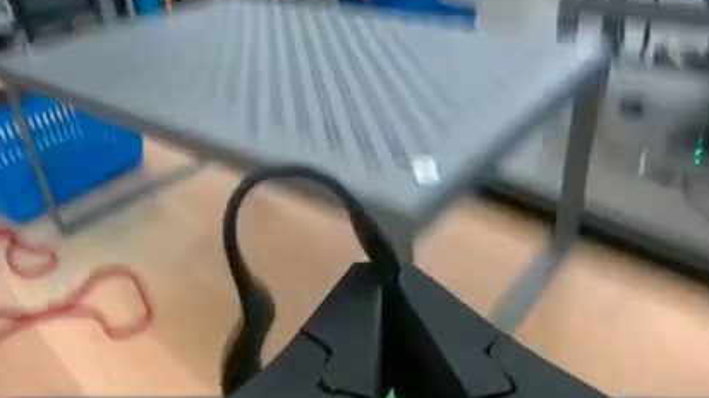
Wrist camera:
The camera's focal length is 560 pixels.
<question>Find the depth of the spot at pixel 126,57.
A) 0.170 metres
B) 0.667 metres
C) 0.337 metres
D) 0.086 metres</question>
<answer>C)</answer>
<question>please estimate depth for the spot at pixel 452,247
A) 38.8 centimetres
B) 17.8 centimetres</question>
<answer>A)</answer>
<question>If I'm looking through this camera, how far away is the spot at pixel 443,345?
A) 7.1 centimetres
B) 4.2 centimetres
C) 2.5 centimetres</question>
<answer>A)</answer>
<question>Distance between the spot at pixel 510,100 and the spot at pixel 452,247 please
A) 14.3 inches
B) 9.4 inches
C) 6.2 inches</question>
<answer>C)</answer>
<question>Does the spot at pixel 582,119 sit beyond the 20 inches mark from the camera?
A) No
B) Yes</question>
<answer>A)</answer>
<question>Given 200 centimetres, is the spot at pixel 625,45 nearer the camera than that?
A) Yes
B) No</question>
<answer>B)</answer>
